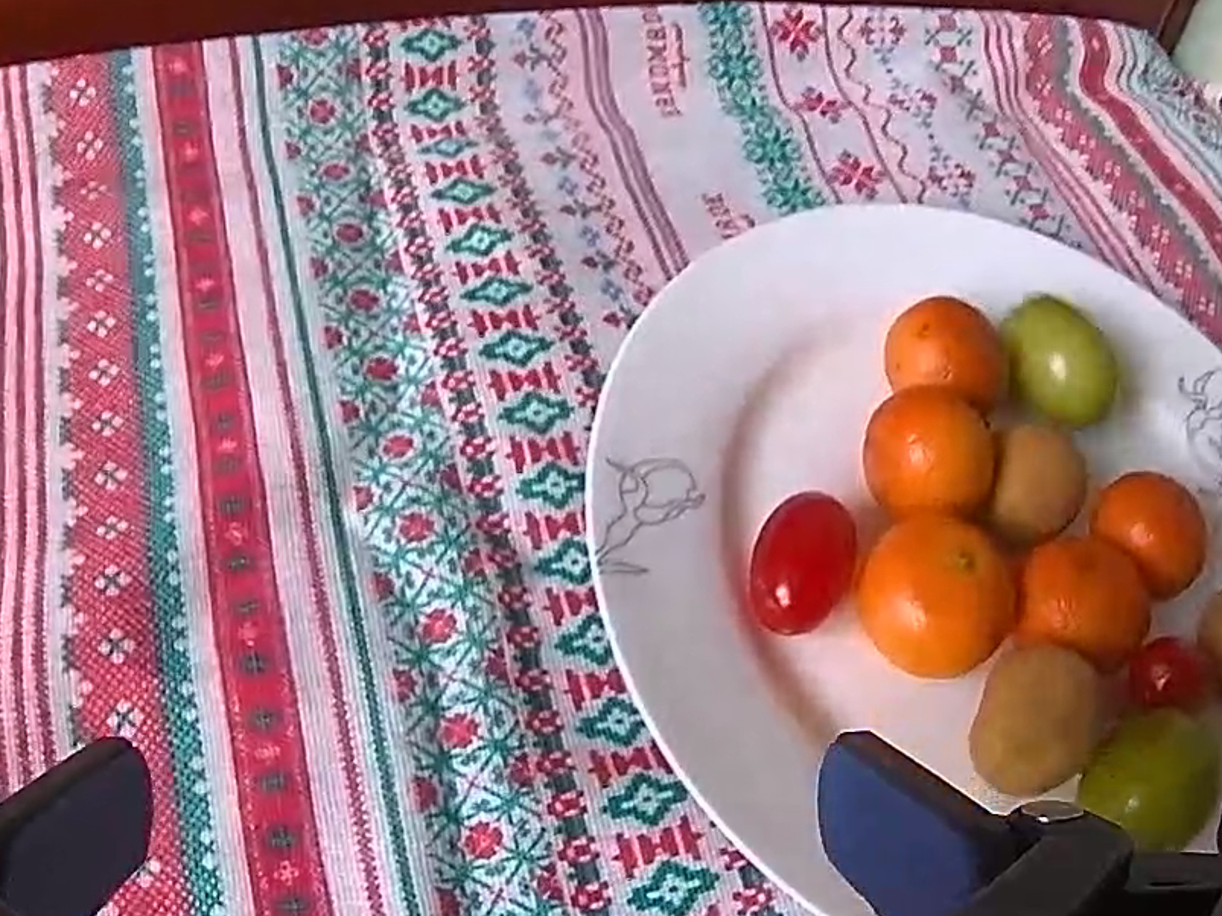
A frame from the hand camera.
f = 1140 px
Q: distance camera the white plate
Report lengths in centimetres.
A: 25.7
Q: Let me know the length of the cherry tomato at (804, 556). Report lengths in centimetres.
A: 3.0
